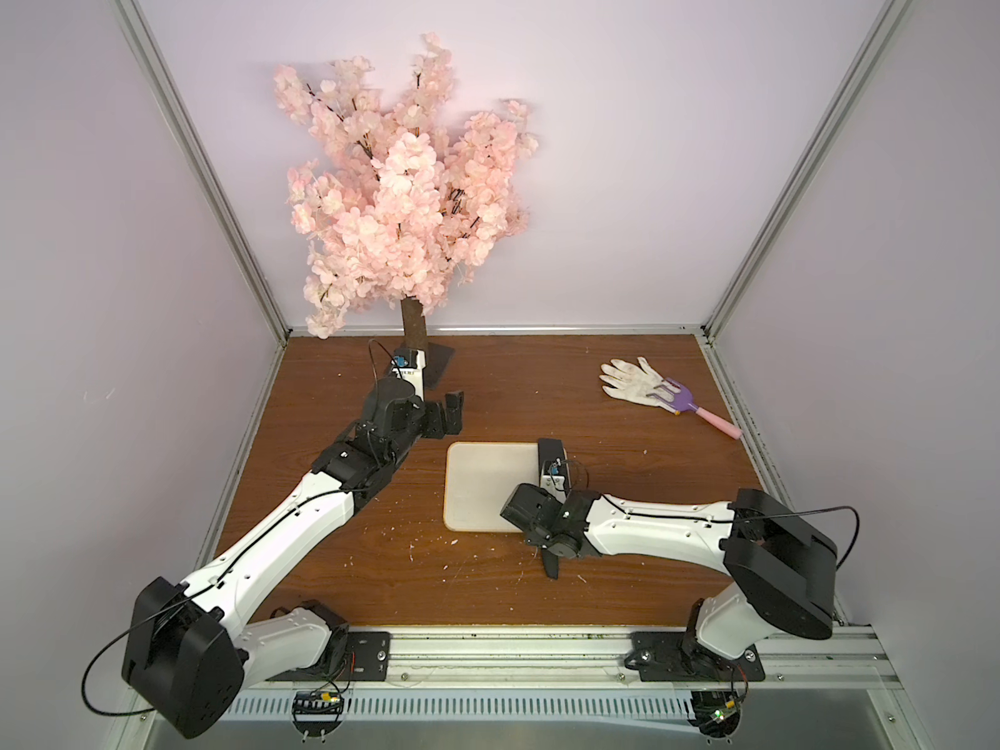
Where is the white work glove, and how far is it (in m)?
(623, 379), 1.123 m
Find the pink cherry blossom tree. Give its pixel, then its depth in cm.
(377, 232), 63.3 cm
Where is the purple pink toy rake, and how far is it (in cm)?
(683, 402), 106.5 cm
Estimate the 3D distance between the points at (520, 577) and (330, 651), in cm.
34.3
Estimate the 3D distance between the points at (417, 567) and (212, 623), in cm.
48.8
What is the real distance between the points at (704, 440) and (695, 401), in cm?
9.5
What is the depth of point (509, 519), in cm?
69.5
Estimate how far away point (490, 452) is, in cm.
99.0
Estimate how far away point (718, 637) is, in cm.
60.2
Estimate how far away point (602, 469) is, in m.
0.979
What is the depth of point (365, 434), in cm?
59.5
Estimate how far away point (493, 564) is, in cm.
84.9
